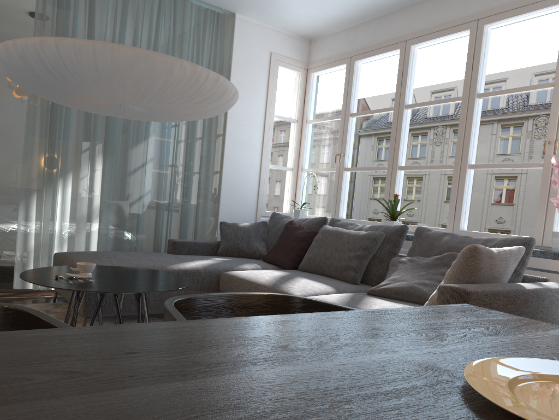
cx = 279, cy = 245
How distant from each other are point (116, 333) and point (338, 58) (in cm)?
470

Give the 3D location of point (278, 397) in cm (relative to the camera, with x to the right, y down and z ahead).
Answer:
(0, 18, 57)

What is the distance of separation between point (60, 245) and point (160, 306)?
4.16 feet

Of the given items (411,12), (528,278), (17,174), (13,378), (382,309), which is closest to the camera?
(13,378)

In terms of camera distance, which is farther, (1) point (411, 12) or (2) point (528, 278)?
(1) point (411, 12)

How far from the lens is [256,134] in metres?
5.05

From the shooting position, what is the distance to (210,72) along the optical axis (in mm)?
2692

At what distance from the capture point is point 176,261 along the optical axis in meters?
3.72

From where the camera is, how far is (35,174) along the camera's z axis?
3897mm

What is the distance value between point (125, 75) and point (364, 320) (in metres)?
2.05

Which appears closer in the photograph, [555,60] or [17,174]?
[17,174]

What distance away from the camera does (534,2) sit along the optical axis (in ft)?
10.8

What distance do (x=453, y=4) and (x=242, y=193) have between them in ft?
8.33

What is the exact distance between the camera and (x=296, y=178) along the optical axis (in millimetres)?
5408

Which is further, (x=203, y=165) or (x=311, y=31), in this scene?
(x=311, y=31)

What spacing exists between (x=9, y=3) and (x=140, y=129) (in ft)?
4.31

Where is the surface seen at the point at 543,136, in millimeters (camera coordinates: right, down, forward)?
(29292, -12117, 53574)

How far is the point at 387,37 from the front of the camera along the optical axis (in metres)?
4.39

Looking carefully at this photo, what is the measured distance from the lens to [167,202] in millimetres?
4572

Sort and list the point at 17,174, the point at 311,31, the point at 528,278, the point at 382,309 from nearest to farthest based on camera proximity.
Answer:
the point at 382,309, the point at 528,278, the point at 17,174, the point at 311,31

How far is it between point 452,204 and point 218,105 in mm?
1970

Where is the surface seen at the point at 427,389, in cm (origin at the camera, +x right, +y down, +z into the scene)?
(20, 19, 65)

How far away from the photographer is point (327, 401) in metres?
0.57
